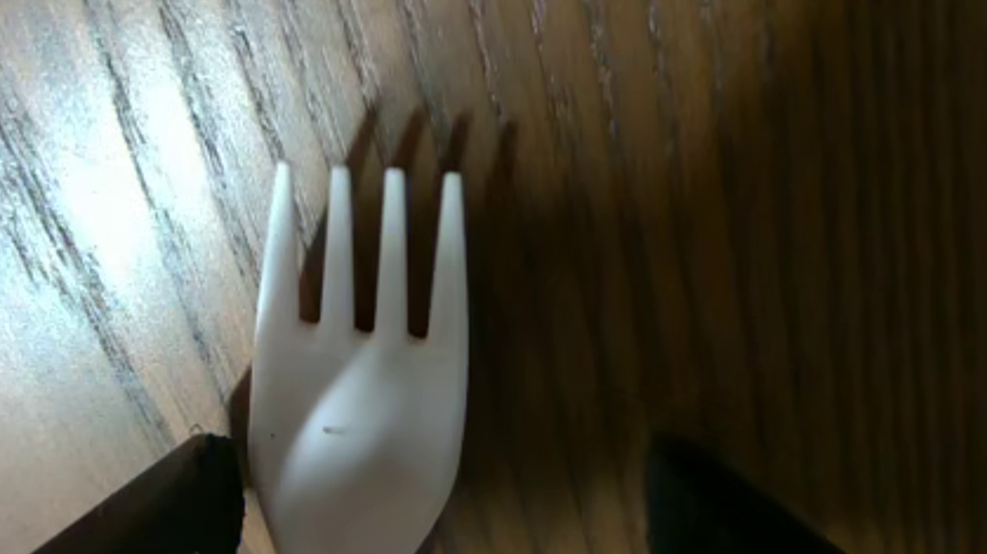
> Give me the side offset to the white fork, measured from the fingertips. Give it in cm.
0.7 left
> Hand frame: the white fork's up/down offset from the tool axis in cm?
1.6 up
> Compute the depth of the white fork in camera coordinates. Give it in cm.
8.5
